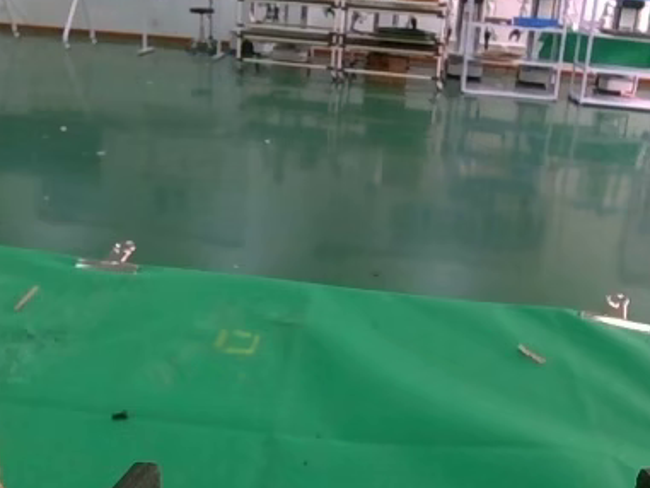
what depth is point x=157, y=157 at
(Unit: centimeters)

About 369.6 cm

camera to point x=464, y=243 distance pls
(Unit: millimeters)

About 2924 mm

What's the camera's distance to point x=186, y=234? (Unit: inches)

About 112.9 in

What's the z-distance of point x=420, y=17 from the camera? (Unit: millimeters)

About 5646 mm

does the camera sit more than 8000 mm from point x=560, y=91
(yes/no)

No

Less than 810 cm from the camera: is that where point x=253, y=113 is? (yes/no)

Yes

